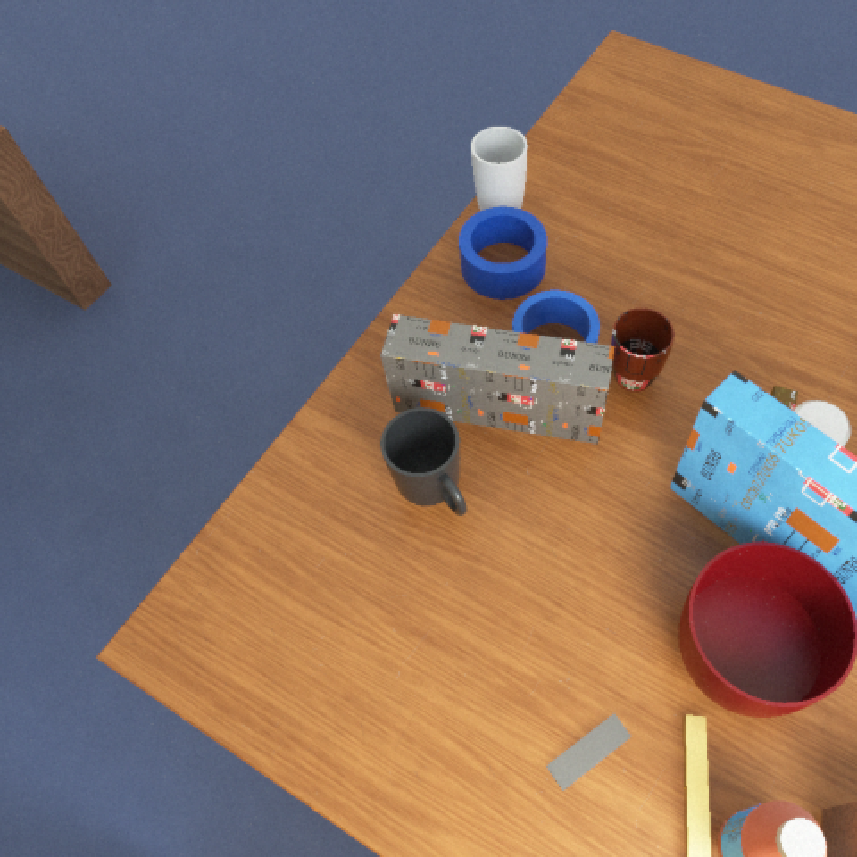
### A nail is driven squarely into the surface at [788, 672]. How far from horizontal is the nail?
roughly 90°

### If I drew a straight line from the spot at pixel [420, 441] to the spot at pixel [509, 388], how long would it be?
roughly 11.8 centimeters

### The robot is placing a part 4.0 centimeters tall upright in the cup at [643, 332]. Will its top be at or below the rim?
yep

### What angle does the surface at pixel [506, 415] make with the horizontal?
roughly 90°

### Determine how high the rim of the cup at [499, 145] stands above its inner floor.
roughly 9.9 centimeters

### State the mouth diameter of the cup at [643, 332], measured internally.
roughly 6.0 centimeters

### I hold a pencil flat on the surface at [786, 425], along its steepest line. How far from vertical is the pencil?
roughly 90°

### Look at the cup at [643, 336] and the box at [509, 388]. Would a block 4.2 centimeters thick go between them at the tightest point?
nope

